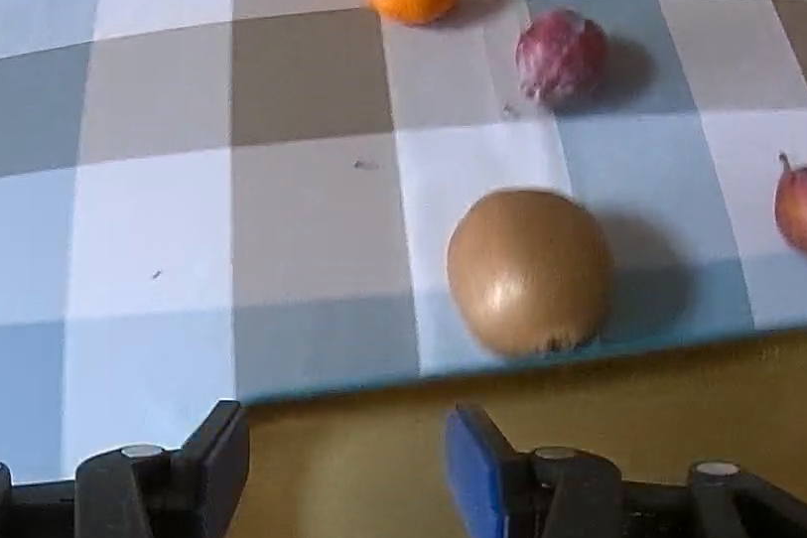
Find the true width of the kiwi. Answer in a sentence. The breadth of the kiwi is about 5.1 centimeters.
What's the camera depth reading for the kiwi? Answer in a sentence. The camera's distance to the kiwi comes out to 21.2 centimeters.
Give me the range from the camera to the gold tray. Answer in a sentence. Looking through the camera, the gold tray is about 22.7 centimeters away.
